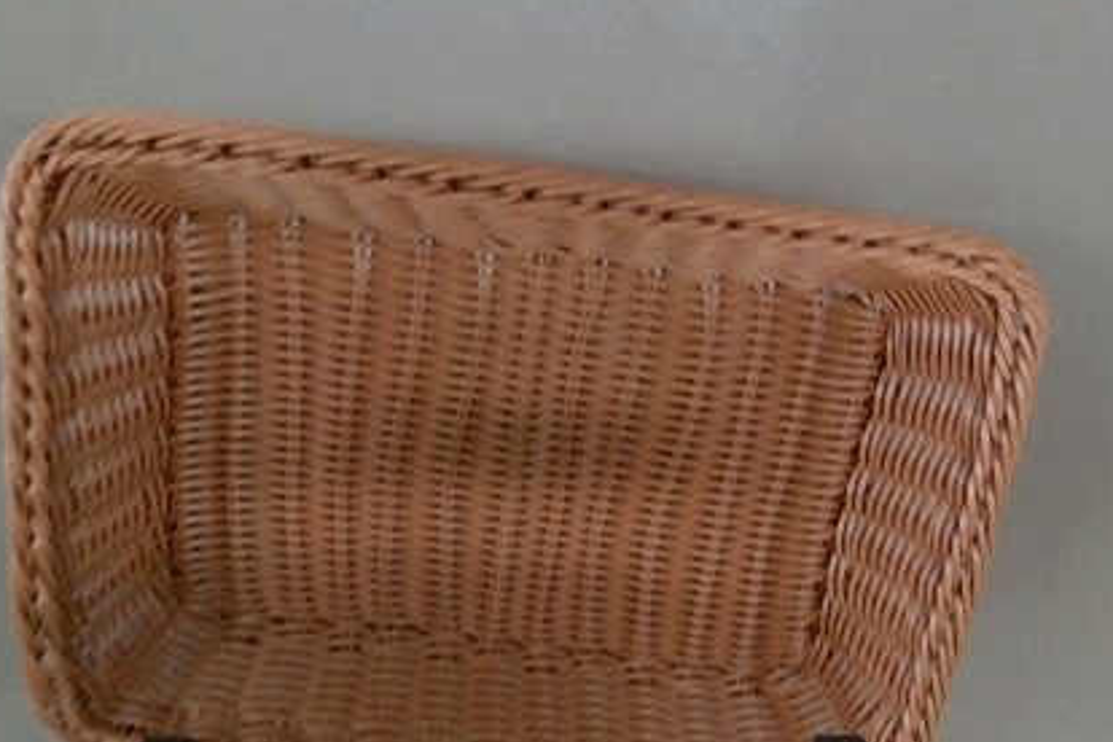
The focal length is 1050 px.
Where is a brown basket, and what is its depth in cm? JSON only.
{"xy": [436, 474], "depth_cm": 41.7}
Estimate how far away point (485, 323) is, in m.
0.396
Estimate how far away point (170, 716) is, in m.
0.401
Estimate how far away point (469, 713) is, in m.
0.418
